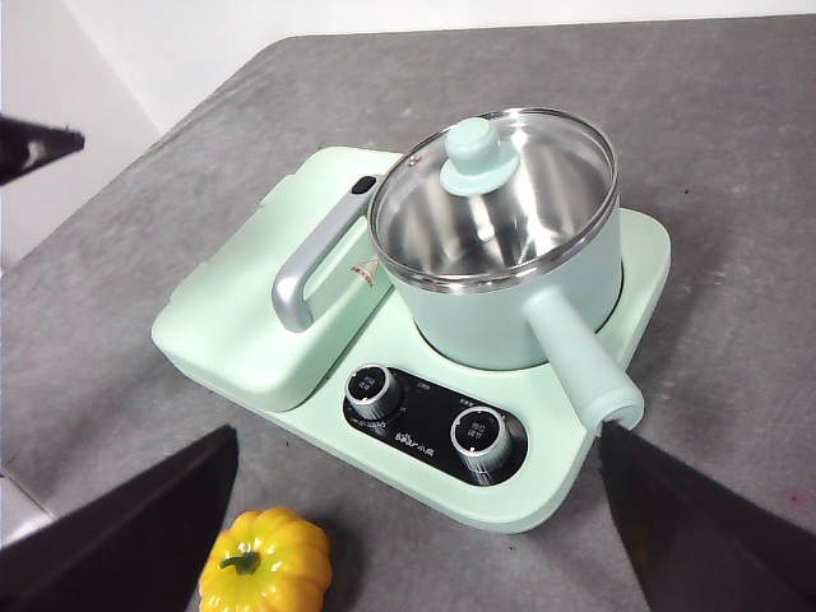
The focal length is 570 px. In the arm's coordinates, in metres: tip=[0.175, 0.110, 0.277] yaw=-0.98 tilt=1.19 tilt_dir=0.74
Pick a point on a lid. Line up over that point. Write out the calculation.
Lid: at (491, 191)
Going straight down, the gripper lands: below the image
Gap right in the image ≈ 0.010 m
Gap up in the image ≈ 0.243 m
Image right, in the arm's axes = (cos(yaw), sin(yaw)) = (cos(-0.98), sin(-0.98)) = (0.557, -0.830)
Image up, in the arm's axes = (-sin(yaw), cos(yaw)) = (0.830, 0.557)
Move = gap right · image right + gap up · image up = 0.010 · (0.557, -0.830) + 0.243 · (0.830, 0.557) = (0.207, 0.127) m
Target = tip + move = (0.175, 0.110) + (0.207, 0.127) = (0.382, 0.237) m
Distance to move = √(0.207² + 0.127²) = 0.243 m
Lined up already (within 0.02 m)? 0.243 ≥ 0.02, so no
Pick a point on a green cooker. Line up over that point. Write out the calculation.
Green cooker: at (574, 460)
Going straight down, the gripper lands: below the image
Gap right in the image ≈ 0.020 m
Gap up in the image ≈ 0.102 m
Image right, in the arm's axes = (cos(yaw), sin(yaw)) = (cos(-0.98), sin(-0.98)) = (0.557, -0.830)
Image up, in the arm's axes = (-sin(yaw), cos(yaw)) = (0.830, 0.557)
Move = gap right · image right + gap up · image up = 0.020 · (0.557, -0.830) + 0.102 · (0.830, 0.557) = (0.096, 0.040) m
Target = tip + move = (0.175, 0.110) + (0.096, 0.040) = (0.271, 0.150) m
Distance to move = √(0.096² + 0.040²) = 0.104 m
Lined up already (within 0.02 m)? 0.104 ≥ 0.02, so no
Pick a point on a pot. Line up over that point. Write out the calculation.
Pot: at (517, 300)
Going straight down, the gripper lands: below the image
Gap right in the image ≈ 0.012 m
Gap up in the image ≈ 0.162 m
Image right, in the arm's axes = (cos(yaw), sin(yaw)) = (cos(-0.98), sin(-0.98)) = (0.557, -0.830)
Image up, in the arm's axes = (-sin(yaw), cos(yaw)) = (0.830, 0.557)
Move = gap right · image right + gap up · image up = 0.012 · (0.557, -0.830) + 0.162 · (0.830, 0.557) = (0.141, 0.080) m
Target = tip + move = (0.175, 0.110) + (0.141, 0.080) = (0.316, 0.190) m
Distance to move = √(0.141² + 0.080²) = 0.162 m
Lined up already (within 0.02 m)? 0.162 ≥ 0.02, so no
